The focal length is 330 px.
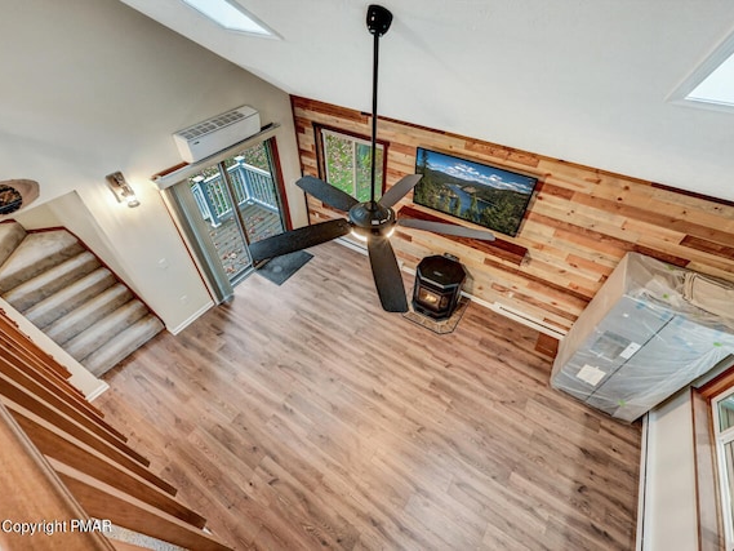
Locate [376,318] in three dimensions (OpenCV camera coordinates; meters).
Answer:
(0.12, 0.58, 4.56)

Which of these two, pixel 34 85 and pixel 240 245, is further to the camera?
pixel 240 245

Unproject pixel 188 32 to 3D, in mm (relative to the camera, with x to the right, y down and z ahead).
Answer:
(-1364, -1853, 2531)

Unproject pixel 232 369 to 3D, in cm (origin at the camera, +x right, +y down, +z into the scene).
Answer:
(-161, 113, 398)

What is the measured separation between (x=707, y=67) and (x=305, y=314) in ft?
13.7

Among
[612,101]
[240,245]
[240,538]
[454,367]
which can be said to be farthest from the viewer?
[240,245]

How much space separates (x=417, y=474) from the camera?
3258 mm

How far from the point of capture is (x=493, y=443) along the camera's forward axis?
346 cm

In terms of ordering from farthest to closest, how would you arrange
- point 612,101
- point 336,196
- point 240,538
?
point 240,538, point 336,196, point 612,101

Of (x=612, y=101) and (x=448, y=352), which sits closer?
(x=612, y=101)

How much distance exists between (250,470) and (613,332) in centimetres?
364

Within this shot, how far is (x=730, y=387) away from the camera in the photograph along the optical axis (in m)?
2.70

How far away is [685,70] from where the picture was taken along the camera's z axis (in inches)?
44.3

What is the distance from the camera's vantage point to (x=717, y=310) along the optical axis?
2643 millimetres

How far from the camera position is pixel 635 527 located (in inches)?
117

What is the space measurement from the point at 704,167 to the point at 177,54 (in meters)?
3.98

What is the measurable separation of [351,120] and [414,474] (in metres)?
4.05

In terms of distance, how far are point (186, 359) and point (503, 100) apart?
165 inches

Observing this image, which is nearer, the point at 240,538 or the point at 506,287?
the point at 240,538

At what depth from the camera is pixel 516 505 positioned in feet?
10.1

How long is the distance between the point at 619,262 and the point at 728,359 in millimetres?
1080

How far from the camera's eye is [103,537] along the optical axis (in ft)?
1.52

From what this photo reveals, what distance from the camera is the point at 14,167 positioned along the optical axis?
94.0 inches
